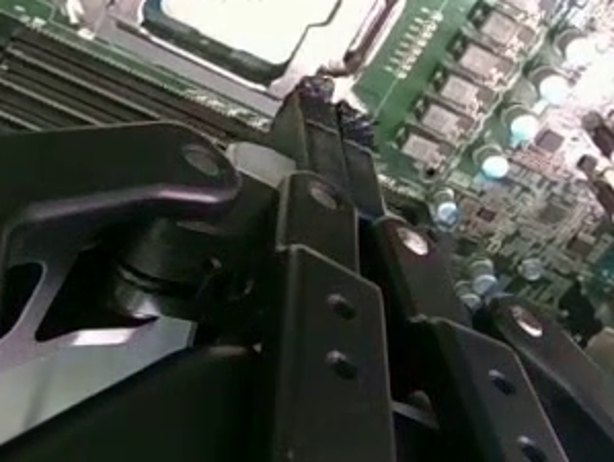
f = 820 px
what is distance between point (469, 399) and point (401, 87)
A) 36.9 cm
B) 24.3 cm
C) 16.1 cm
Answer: C)
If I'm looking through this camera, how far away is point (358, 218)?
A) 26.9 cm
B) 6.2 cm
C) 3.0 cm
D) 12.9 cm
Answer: D)
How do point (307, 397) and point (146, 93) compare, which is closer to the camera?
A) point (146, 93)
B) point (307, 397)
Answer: B)
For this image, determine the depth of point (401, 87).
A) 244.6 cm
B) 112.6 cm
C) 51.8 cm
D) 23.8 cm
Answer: D)
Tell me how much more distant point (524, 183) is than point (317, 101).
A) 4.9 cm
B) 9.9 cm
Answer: B)
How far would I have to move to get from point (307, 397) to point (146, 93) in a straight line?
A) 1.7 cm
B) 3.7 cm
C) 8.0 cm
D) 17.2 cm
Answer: D)
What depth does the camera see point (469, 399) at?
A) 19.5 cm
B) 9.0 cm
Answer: B)
